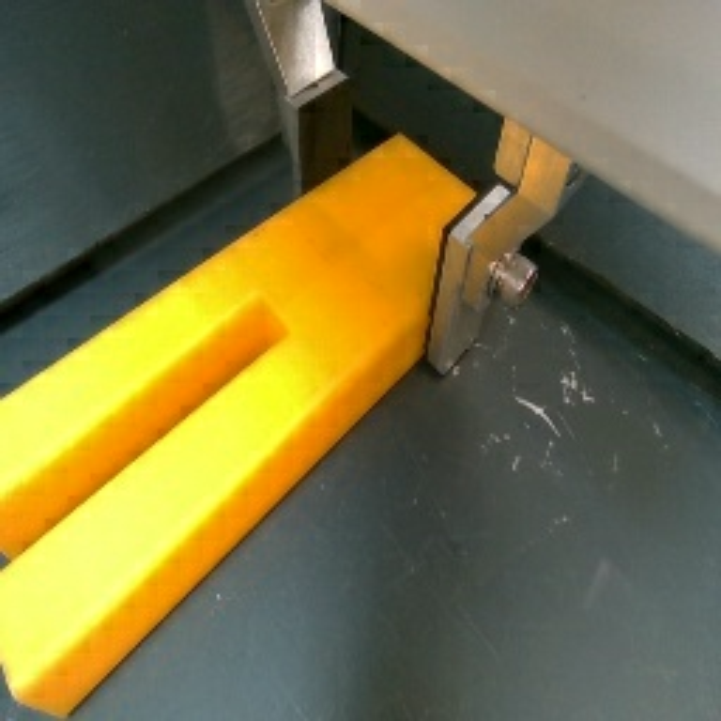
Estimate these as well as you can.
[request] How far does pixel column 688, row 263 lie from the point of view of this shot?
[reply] Around 131 millimeters.
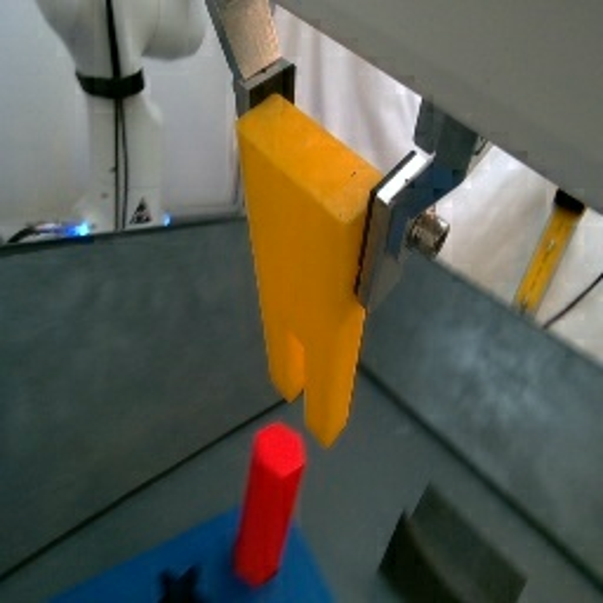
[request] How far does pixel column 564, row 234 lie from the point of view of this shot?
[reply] Around 590 millimeters.
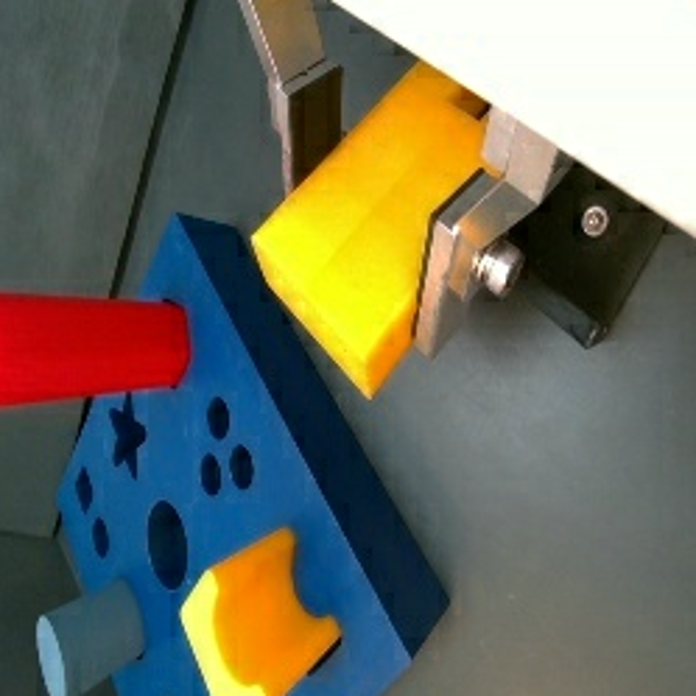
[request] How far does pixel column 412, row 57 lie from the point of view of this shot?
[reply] Around 236 millimeters.
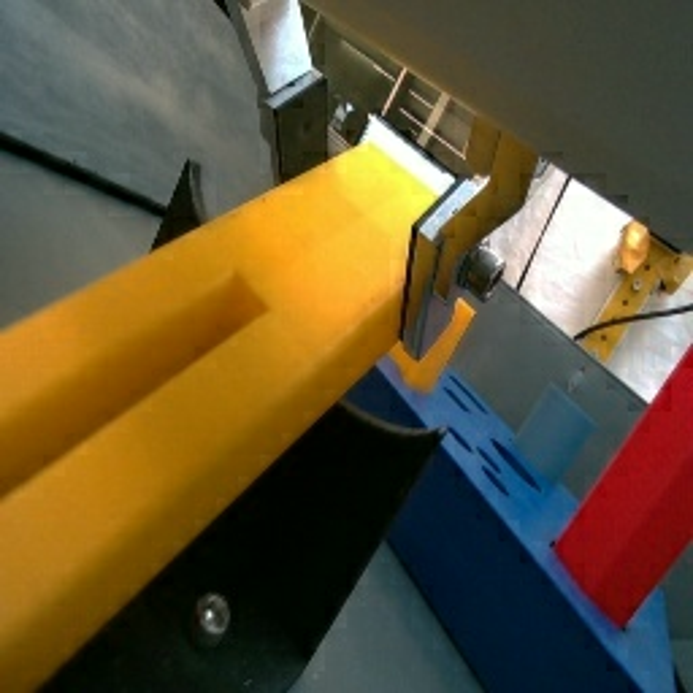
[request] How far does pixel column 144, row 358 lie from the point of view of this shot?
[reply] Around 100 millimeters.
